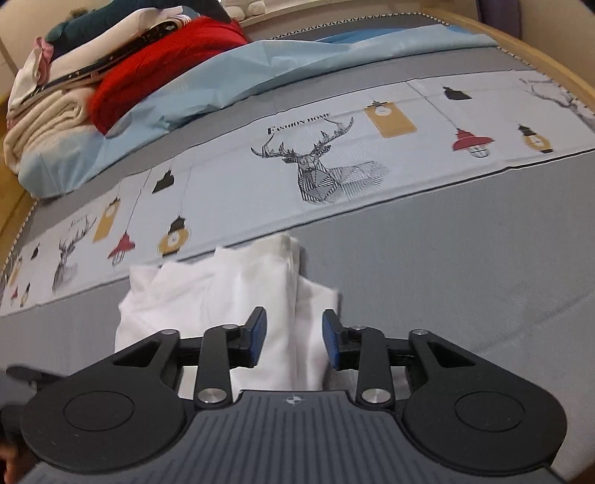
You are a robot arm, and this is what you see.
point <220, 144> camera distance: 21.0 inches
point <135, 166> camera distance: 25.1 inches
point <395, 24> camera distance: 30.5 inches
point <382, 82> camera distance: 19.8 inches
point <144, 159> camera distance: 25.3 inches
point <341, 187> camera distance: 14.2 inches
